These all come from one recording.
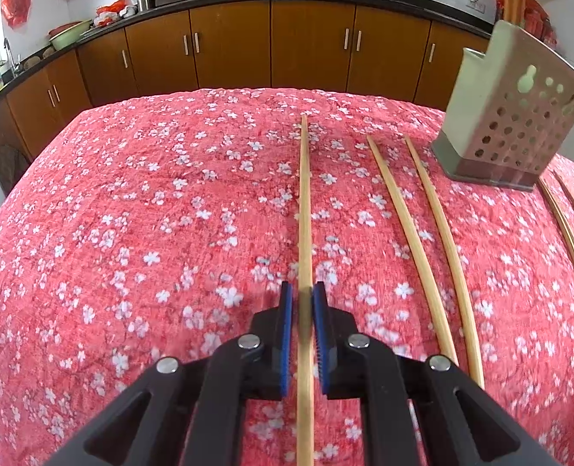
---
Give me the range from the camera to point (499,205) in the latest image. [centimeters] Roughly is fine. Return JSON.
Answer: {"answer_cm": 17}
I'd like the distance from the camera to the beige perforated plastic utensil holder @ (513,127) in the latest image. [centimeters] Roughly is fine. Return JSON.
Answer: {"answer_cm": 13}
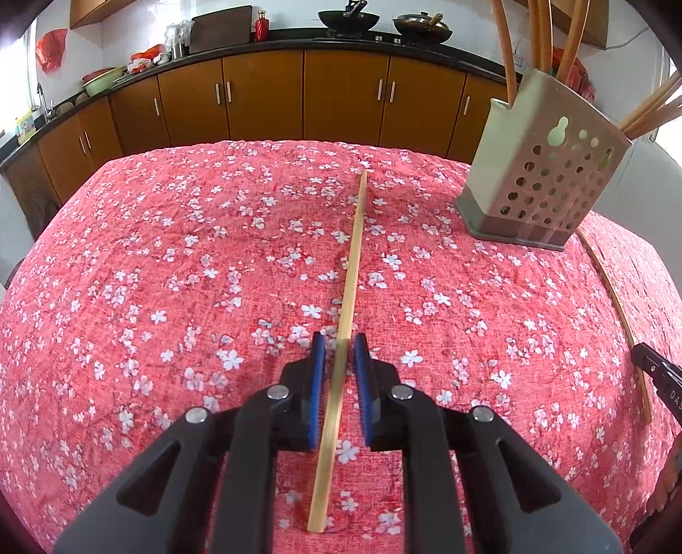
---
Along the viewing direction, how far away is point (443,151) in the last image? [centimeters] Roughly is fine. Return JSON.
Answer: {"answer_cm": 119}
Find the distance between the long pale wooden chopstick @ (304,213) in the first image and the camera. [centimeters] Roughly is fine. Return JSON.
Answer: {"answer_cm": 15}
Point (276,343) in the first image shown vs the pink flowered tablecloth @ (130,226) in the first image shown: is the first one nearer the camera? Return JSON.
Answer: {"answer": true}
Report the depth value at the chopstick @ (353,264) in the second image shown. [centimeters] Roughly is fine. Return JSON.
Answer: {"answer_cm": 15}
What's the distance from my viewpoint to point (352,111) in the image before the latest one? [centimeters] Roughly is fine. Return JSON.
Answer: {"answer_cm": 24}
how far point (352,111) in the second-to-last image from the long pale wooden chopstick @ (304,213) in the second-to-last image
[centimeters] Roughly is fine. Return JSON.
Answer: {"answer_cm": 16}
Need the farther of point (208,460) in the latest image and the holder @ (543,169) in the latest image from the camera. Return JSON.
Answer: {"answer": "holder @ (543,169) in the latest image"}
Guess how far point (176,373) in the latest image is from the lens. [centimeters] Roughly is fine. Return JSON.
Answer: {"answer_cm": 11}
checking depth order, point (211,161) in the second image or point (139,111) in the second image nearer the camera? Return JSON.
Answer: {"answer": "point (211,161) in the second image"}
